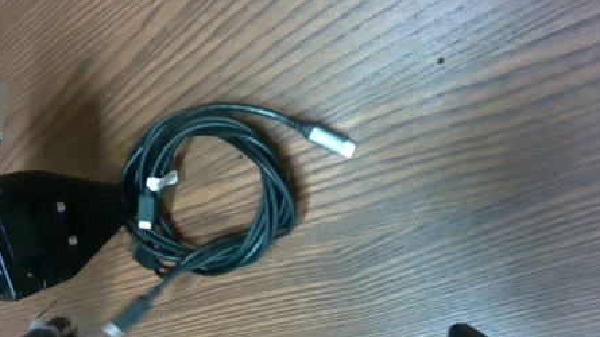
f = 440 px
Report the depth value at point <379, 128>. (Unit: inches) 10.1 inches
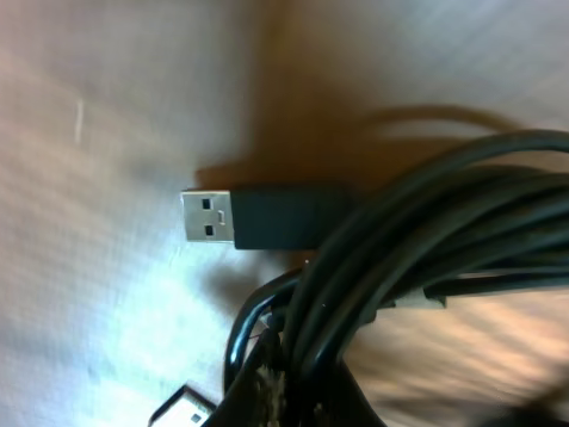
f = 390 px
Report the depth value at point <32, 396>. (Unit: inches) 5.0 inches
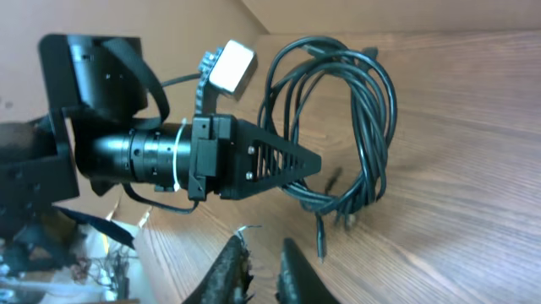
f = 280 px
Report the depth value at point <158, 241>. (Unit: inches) 31.4 inches
